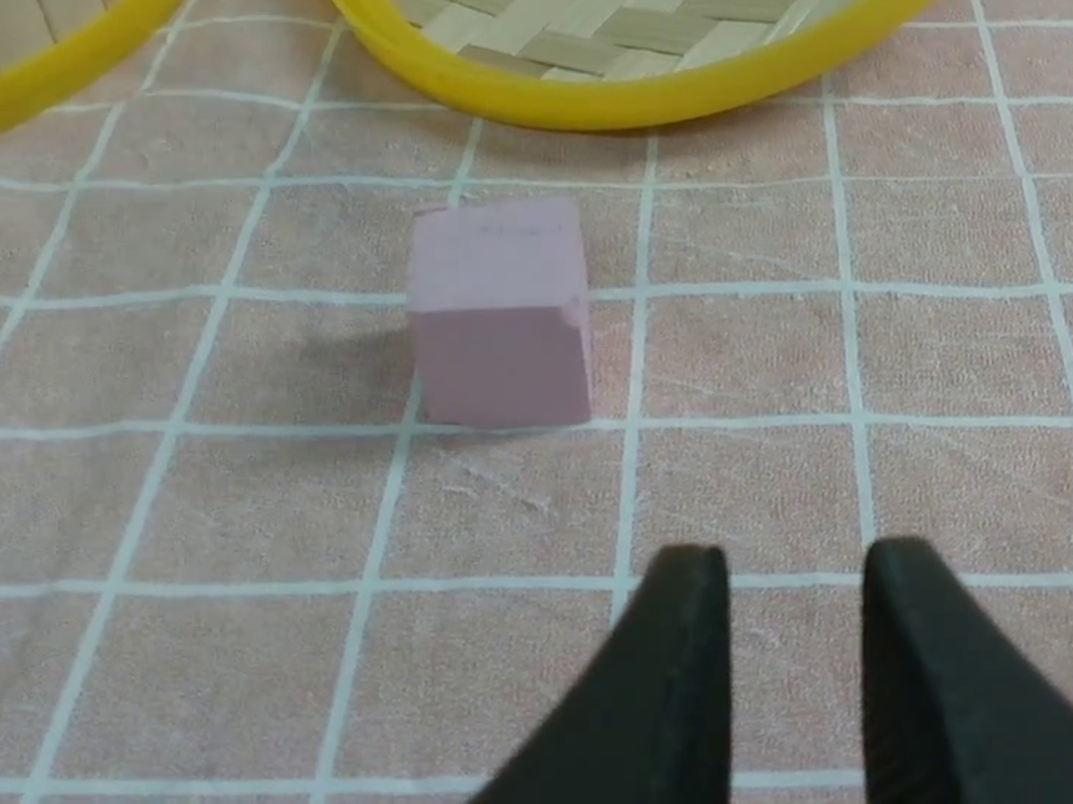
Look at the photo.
Q1. For a two-finger grasp, how wide is the pink cube? Give it in inches.
A1. 1.4 inches

Q2. Please tell me the depth of the pink cube as seen from the camera. Give it in inches.
A2. 10.5 inches

